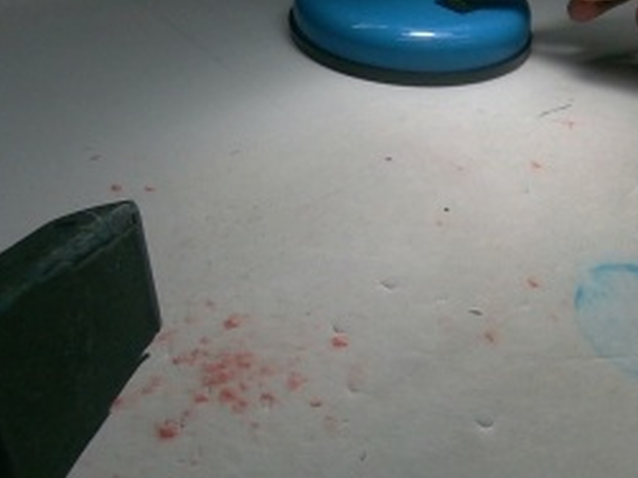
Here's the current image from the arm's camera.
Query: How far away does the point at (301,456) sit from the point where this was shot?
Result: Approximately 14.0 cm.
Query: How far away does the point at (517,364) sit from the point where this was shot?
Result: Approximately 15.6 cm.
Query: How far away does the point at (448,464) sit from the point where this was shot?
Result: Approximately 13.5 cm.
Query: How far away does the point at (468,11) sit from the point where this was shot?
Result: Approximately 29.2 cm.
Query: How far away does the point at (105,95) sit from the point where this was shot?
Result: Approximately 27.7 cm.
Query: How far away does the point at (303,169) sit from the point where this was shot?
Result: Approximately 23.1 cm.
